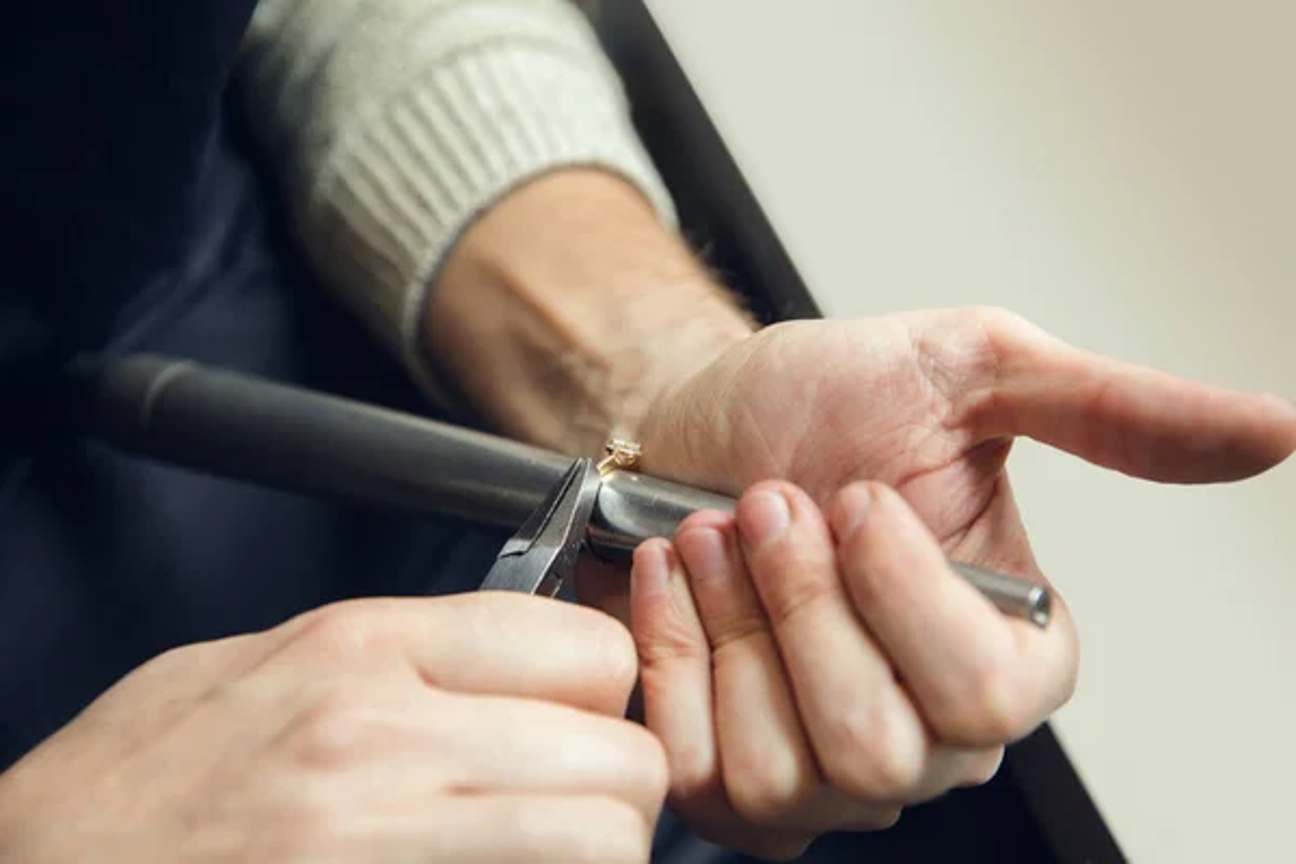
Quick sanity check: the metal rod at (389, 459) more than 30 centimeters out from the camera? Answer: Yes.
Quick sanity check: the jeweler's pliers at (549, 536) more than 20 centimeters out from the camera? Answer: Yes.
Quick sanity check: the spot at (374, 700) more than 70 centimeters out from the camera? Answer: No.
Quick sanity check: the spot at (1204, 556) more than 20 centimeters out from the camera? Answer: Yes.
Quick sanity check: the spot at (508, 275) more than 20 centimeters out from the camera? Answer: Yes.
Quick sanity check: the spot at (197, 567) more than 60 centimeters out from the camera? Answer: No.
